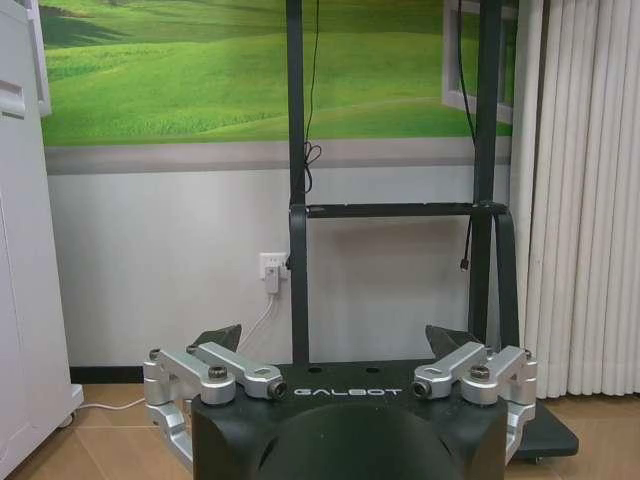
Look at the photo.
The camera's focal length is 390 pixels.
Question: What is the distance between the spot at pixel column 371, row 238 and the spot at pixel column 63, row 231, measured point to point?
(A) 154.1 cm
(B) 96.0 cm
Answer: B

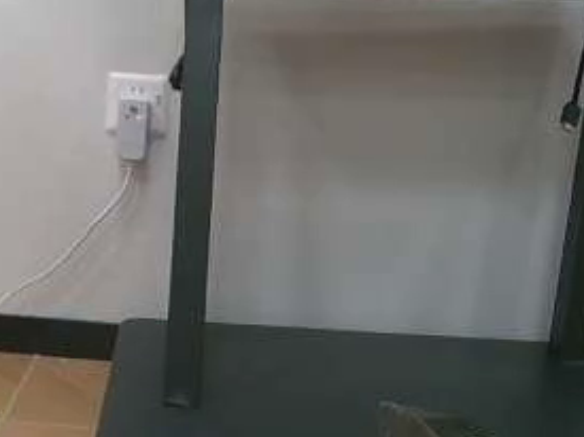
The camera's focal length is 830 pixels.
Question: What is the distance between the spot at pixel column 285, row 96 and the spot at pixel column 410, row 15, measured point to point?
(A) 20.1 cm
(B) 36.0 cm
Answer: A

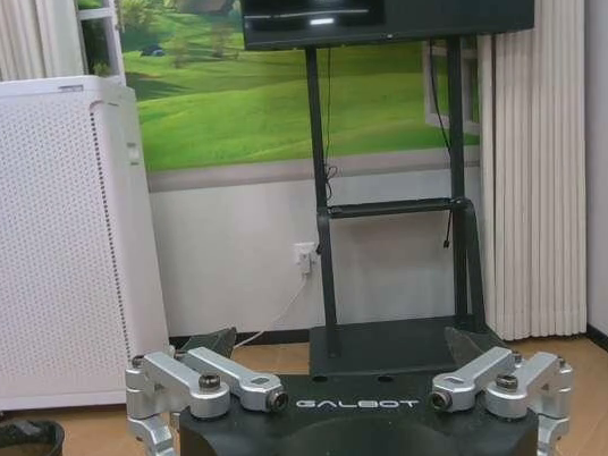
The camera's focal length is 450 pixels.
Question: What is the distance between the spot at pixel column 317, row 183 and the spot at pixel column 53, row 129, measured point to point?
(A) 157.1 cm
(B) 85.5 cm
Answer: B

